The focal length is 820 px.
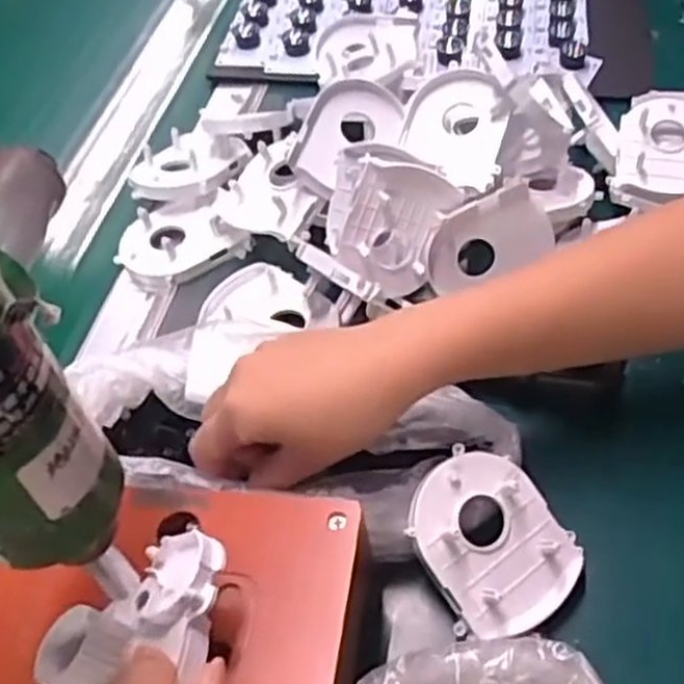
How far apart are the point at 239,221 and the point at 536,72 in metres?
0.281

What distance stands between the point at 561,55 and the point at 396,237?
0.254 metres

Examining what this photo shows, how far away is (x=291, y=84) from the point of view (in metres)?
0.667

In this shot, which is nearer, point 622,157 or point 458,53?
point 622,157

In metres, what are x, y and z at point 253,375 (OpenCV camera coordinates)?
(-0.040, 0.015, 0.389)

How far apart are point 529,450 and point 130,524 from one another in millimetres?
207

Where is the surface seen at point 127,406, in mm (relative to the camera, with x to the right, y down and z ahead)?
(-113, 34, 458)

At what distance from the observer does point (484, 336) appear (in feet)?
1.266

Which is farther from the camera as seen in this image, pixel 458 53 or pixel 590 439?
pixel 458 53

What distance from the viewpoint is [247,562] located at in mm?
346

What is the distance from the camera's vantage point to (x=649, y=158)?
0.512 m

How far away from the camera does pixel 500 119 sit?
0.497 m

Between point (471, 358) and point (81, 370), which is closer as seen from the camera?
point (471, 358)

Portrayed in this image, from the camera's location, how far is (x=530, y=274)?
377mm

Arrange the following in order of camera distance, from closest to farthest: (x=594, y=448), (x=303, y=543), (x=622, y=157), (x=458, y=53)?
(x=303, y=543) → (x=594, y=448) → (x=622, y=157) → (x=458, y=53)

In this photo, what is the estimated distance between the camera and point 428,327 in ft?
1.265

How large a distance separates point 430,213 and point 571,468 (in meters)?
0.169

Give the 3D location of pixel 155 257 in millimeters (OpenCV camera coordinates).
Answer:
(-118, -56, 548)

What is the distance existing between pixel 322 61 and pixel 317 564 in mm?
412

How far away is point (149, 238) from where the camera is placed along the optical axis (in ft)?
1.842

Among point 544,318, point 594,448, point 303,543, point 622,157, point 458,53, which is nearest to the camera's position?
point 303,543

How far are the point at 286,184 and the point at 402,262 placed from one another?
0.098m

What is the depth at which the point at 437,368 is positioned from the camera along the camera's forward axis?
38.7 centimetres
